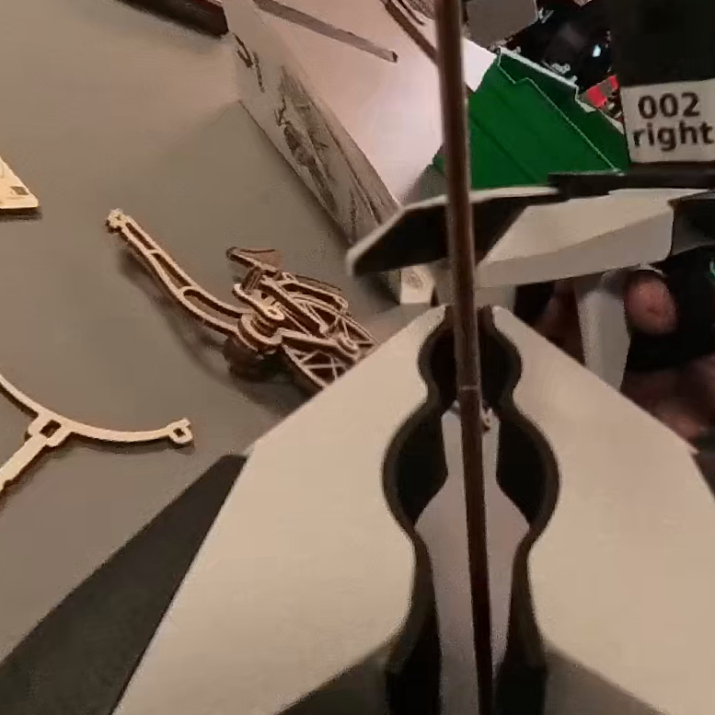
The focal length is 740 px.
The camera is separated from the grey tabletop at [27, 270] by 10.4 inches.
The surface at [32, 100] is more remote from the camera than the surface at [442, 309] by 8.2 inches.
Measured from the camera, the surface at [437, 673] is 9.1 inches away.
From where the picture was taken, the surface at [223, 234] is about 13.7 inches away.
